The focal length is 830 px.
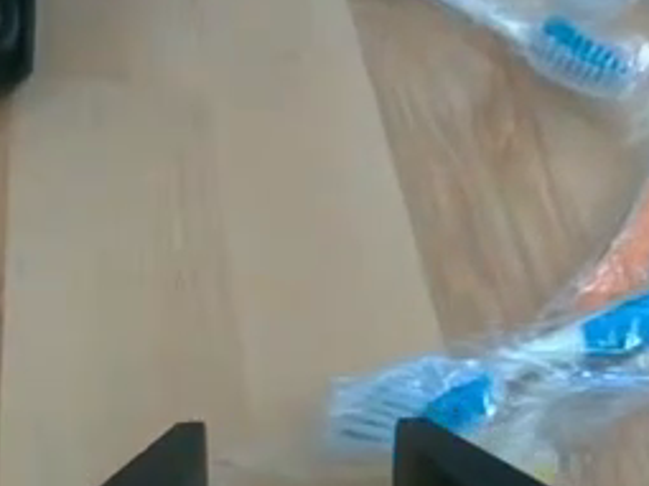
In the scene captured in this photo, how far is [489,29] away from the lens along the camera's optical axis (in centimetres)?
24.4

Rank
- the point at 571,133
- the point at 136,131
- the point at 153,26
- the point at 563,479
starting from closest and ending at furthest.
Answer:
1. the point at 563,479
2. the point at 136,131
3. the point at 153,26
4. the point at 571,133

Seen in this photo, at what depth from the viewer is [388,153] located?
0.662ft

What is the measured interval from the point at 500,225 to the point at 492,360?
46mm

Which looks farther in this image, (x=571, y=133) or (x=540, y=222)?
(x=571, y=133)

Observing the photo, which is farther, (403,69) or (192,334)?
(403,69)

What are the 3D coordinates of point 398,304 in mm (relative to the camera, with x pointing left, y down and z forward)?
(-15, 13, 175)

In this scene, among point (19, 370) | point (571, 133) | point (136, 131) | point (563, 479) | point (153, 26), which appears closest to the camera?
point (19, 370)

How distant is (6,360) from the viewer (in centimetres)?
13.9

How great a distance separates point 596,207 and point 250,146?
0.088 m

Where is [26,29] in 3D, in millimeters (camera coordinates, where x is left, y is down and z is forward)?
(63, -45, 172)

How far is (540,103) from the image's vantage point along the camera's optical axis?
0.232 meters

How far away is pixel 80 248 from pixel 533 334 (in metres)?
0.092

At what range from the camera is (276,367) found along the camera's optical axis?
6.14 inches

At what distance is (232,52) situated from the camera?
0.678ft

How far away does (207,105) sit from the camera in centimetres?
19.3

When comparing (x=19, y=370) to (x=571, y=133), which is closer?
(x=19, y=370)

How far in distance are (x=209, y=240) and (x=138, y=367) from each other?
0.034m

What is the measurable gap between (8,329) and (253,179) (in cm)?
6.5

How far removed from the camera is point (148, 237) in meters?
0.165

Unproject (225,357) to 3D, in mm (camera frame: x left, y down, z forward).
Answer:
(19, 22, 154)

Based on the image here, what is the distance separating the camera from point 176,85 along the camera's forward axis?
0.194 meters

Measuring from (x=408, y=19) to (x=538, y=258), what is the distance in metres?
0.081
